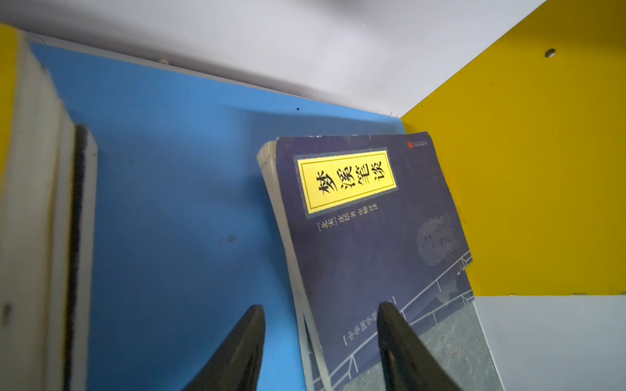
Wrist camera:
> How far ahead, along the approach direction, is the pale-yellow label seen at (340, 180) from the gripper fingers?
6.9 cm
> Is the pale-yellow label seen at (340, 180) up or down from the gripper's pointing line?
up
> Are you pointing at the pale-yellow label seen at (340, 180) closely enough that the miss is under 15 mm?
no
